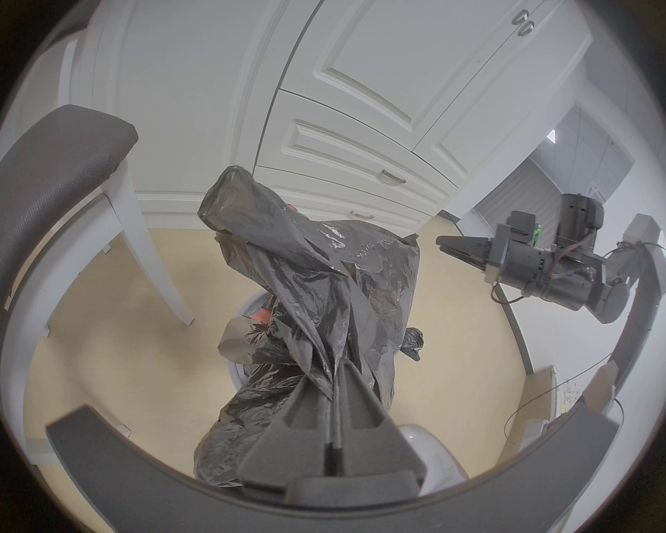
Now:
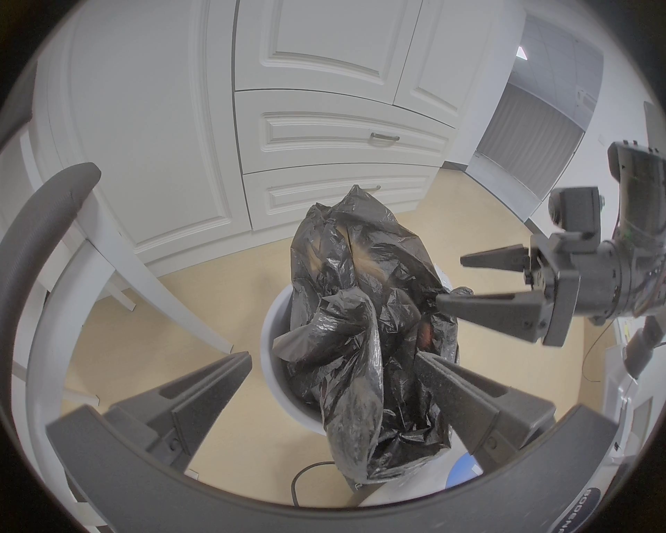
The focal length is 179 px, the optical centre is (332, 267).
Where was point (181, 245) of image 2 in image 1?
[174, 207]
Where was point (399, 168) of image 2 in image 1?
[395, 206]
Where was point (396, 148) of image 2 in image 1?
[400, 189]
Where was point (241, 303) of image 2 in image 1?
[213, 281]
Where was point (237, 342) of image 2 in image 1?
[198, 317]
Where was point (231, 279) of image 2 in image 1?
[209, 255]
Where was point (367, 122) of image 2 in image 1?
[383, 159]
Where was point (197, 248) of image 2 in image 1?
[187, 215]
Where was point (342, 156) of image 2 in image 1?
[350, 180]
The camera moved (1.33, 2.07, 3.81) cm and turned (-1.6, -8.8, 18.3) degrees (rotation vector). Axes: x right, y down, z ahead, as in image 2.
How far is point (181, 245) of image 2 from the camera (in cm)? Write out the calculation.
Same point in image 1: (174, 207)
Lens distortion: too large to triangulate
Depth by eye ≈ 40.8 cm
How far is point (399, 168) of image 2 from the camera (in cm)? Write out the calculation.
Same point in image 1: (395, 206)
Lens distortion: too large to triangulate
Depth by eye ≈ 58.3 cm
